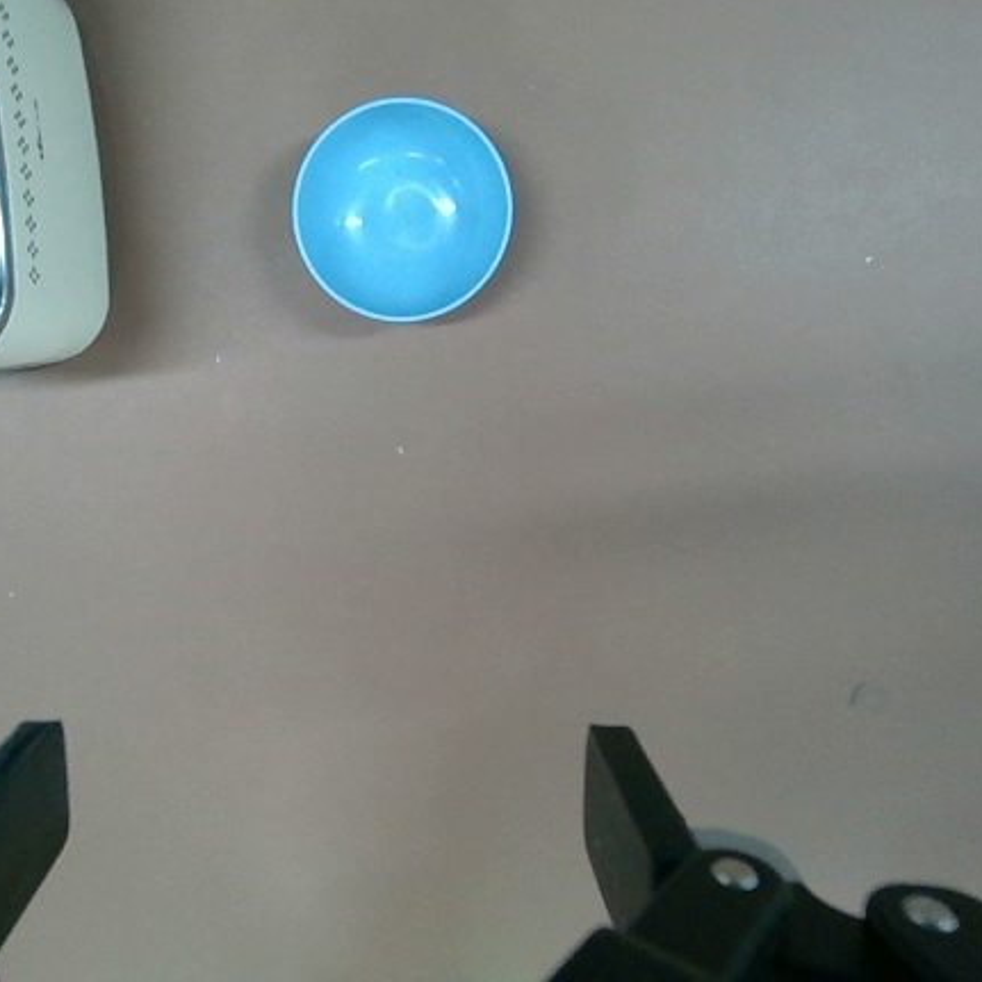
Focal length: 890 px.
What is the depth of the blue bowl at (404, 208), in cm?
55.9
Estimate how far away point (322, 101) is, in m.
0.59
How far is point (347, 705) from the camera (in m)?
0.64
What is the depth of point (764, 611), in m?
0.62
